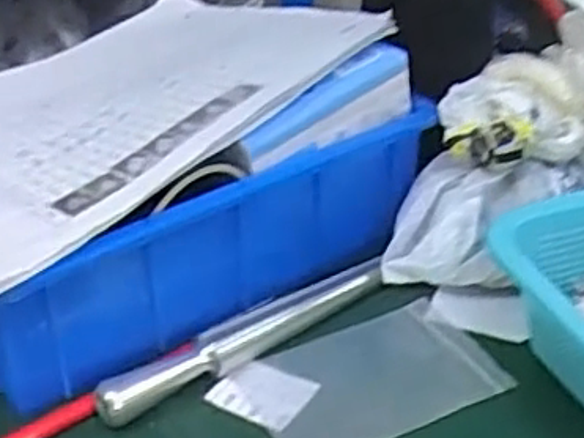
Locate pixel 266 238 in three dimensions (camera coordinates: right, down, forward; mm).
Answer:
(-13, 10, 483)

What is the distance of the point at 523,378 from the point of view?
1.508ft

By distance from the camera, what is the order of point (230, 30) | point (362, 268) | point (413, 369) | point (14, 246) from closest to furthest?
1. point (14, 246)
2. point (413, 369)
3. point (362, 268)
4. point (230, 30)

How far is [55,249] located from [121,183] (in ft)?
0.20

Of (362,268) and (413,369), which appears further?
(362,268)

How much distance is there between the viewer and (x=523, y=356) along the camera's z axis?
0.48 m

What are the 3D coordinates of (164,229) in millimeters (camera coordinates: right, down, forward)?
(-61, 5, 437)

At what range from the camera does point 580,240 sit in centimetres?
46.7

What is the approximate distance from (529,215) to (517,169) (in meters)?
0.06

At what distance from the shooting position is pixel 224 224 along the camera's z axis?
46.0 cm

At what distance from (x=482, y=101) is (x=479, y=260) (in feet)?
0.30

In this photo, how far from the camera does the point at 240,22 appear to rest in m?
0.61

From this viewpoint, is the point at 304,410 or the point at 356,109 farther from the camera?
the point at 356,109

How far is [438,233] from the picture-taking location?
50.7 centimetres

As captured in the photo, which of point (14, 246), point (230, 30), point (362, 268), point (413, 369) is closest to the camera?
point (14, 246)

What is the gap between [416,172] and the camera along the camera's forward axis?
53.1cm

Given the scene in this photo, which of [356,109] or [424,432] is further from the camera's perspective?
[356,109]

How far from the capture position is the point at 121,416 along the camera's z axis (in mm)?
430

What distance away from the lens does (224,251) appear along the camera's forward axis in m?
0.47

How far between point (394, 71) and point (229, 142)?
109 millimetres

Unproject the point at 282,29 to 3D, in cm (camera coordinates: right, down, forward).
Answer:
(-0.6, -12.1, 58.1)

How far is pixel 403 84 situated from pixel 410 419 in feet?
0.62

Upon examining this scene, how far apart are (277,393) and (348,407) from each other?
35 millimetres
